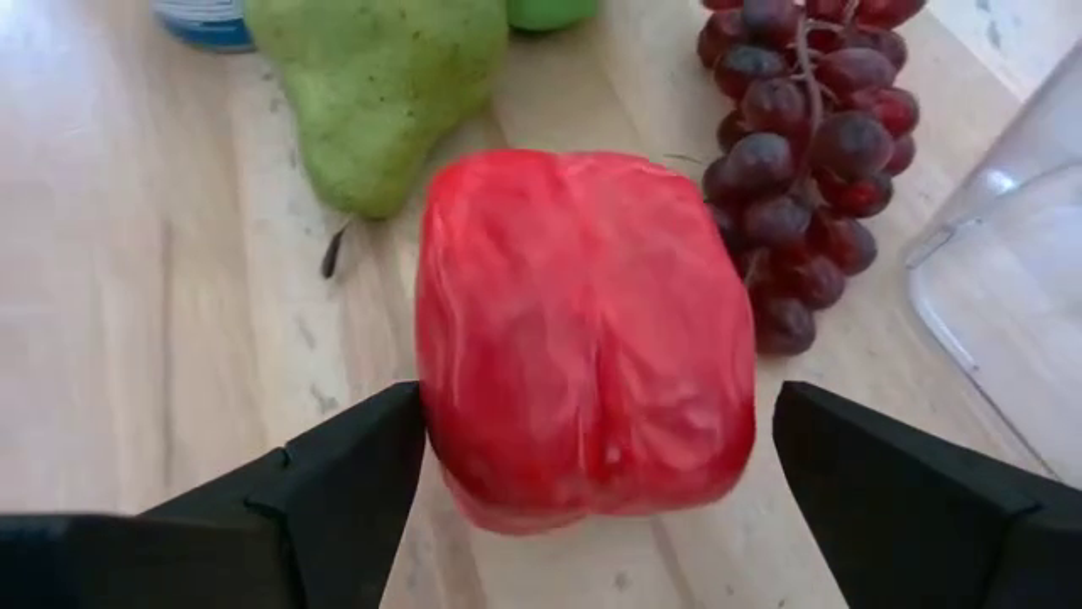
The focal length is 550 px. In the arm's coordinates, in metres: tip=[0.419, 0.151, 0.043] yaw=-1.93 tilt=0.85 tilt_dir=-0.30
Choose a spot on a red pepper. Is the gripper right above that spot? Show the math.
Red pepper: pixel (582, 330)
Going straight down, the gripper lands at: (594, 397)
Offset right in the picture ≈ -0.002 m
Offset up in the picture ≈ 0.006 m
Picture right, in the arm's axes = (cos(yaw), sin(yaw)) = (cos(-1.93), sin(-1.93)) = (-0.352, -0.936)
Picture up, in the arm's axes = (-sin(yaw), cos(yaw)) = (0.936, -0.352)
Move = offset right * picture right + offset up * picture up = -0.002 * (-0.352, -0.936) + 0.006 * (0.936, -0.352) = (0.006, 0.000) m
Goal = tip + move = (0.419, 0.151) + (0.006, 0.000) = (0.425, 0.151) m
Length of the move = sqrt(0.006^2 + 0.000^2) = 0.006 m
Lined up (within 0.02 m)? 0.006 < 0.02, so yes
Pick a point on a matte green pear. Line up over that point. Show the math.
Matte green pear: pixel (381, 85)
Going straight down, the gripper lands at: (594, 397)
Offset right in the picture ≈ -0.056 m
Offset up in the picture ≈ 0.091 m
Picture right, in the arm's axes = (cos(yaw), sin(yaw)) = (cos(-1.93), sin(-1.93)) = (-0.352, -0.936)
Picture up, in the arm's axes = (-sin(yaw), cos(yaw)) = (0.936, -0.352)
Move = offset right * picture right + offset up * picture up = -0.056 * (-0.352, -0.936) + 0.091 * (0.936, -0.352) = (0.105, 0.020) m
Goal = tip + move = (0.419, 0.151) + (0.105, 0.020) = (0.524, 0.171) m
Length of the move = sqrt(0.105^2 + 0.020^2) = 0.107 m
Lined up before moving (within 0.02 m)? 0.107 >= 0.02, so no
